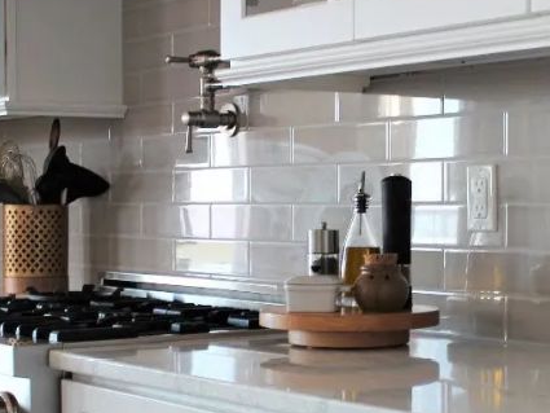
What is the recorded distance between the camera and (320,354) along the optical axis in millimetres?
2051

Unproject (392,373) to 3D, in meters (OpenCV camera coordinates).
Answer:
(0.17, 0.24, 1.80)

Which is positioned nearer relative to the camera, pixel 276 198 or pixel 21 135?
pixel 276 198

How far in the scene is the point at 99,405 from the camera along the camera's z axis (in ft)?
6.71

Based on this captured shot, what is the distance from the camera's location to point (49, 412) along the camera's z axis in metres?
2.14

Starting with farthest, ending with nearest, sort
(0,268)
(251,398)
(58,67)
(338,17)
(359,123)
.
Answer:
(0,268) → (58,67) → (359,123) → (338,17) → (251,398)

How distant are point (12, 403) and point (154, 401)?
354mm

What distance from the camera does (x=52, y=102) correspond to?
313 centimetres

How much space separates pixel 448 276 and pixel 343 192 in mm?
327

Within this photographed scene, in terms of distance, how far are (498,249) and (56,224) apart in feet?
4.54

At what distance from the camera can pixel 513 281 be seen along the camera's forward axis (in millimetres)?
2201

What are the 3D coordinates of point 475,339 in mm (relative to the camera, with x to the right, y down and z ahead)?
(355, 236, 2235)

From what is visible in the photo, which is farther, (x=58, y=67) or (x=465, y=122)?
(x=58, y=67)

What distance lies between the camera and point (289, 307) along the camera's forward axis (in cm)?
214

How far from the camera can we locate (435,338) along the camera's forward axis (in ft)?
7.40

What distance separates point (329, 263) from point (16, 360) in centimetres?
56

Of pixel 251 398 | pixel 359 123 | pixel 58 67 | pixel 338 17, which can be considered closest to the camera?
pixel 251 398

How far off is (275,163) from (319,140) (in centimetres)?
16

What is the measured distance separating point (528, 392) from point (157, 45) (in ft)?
5.69

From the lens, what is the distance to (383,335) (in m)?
2.09

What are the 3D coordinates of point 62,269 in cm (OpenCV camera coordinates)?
(-54, 16, 326)

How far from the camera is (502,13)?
5.80 feet

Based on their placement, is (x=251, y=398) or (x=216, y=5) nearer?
(x=251, y=398)
